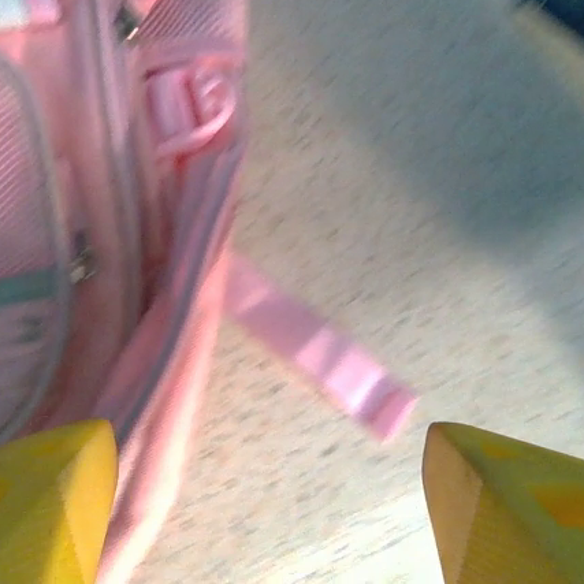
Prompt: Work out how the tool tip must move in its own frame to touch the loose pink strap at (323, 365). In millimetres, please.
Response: right by 25, down by 85, forward by 129

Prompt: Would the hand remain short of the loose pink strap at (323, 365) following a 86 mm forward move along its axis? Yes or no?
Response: yes

